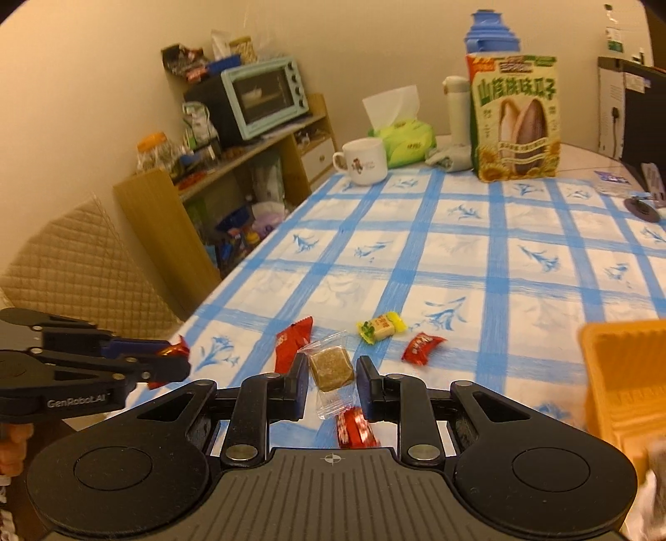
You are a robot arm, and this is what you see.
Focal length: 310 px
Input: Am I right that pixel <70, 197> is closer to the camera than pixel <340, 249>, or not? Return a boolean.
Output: False
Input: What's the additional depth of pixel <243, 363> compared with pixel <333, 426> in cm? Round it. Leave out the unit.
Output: 8
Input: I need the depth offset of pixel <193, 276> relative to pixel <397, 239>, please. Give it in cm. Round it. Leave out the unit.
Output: 54
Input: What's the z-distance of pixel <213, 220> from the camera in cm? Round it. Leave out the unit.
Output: 128
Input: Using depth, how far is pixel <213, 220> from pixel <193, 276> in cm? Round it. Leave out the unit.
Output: 40
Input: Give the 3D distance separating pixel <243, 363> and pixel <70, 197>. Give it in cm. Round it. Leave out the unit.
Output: 99
